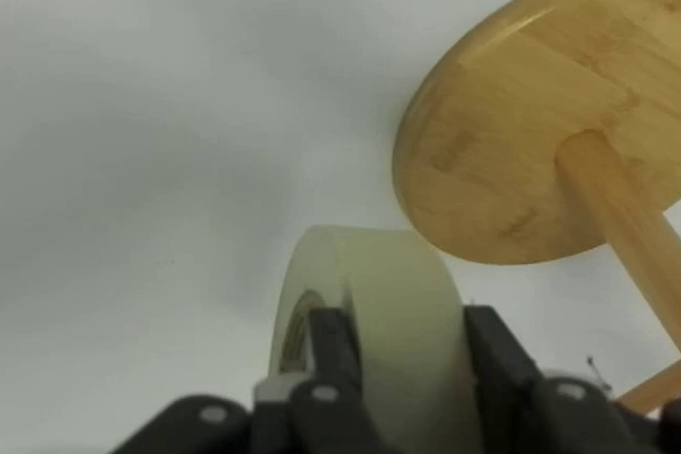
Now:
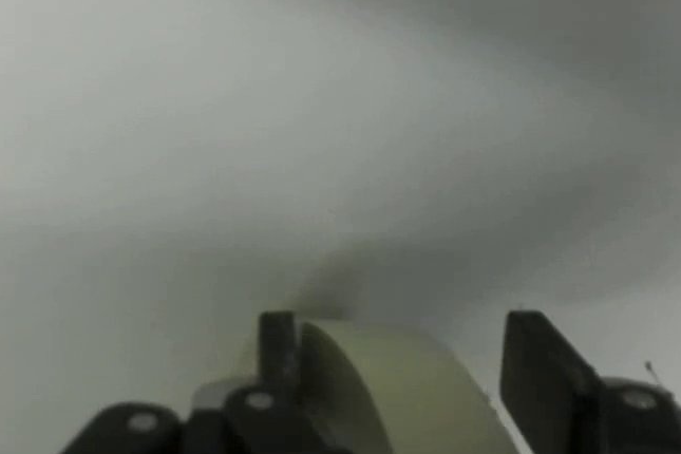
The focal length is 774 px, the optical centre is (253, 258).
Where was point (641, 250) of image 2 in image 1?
[125, 239]
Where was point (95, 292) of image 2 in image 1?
out of view
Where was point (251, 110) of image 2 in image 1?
out of view
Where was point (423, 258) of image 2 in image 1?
[2, 214]
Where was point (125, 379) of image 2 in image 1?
out of view
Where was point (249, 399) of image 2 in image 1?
on the gripper
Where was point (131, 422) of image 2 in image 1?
on the gripper
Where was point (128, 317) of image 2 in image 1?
out of view
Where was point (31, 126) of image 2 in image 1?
out of view
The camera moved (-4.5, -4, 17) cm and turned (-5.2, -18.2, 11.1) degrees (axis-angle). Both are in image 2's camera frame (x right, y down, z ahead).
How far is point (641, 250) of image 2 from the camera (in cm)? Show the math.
Match in image 1: (125, 239)
Lens distortion: small
Without the rotation = (125, 239) rotated by (5.2, 18.2, -11.1) degrees = (363, 170)
Parallax in x = 363 − 641 = -278 px
Pixels from centre = 363 − 253 = 110 px
Depth = (focal length × move right − pixels from centre × move ahead) / parallax = (774 × (-4.5) − 110 × 17) / (-278) = (-3483 − 1870) / (-278) = -5353 / (-278) = 19.3 cm
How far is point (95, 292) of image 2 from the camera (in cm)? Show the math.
Match in image 1: out of view, so can't triangulate
Estimated depth ≈ 18.3 cm
